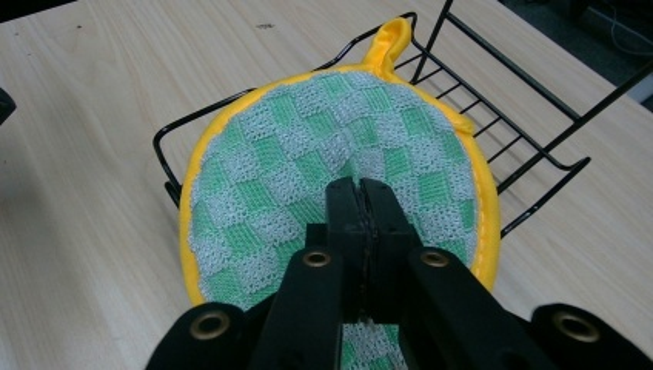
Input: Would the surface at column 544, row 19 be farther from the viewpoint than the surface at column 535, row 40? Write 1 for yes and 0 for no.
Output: 1
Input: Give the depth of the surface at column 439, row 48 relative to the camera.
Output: 11.6 inches
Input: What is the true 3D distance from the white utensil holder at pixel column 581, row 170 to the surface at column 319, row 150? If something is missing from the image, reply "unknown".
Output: unknown
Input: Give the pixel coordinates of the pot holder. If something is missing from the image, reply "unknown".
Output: column 308, row 162
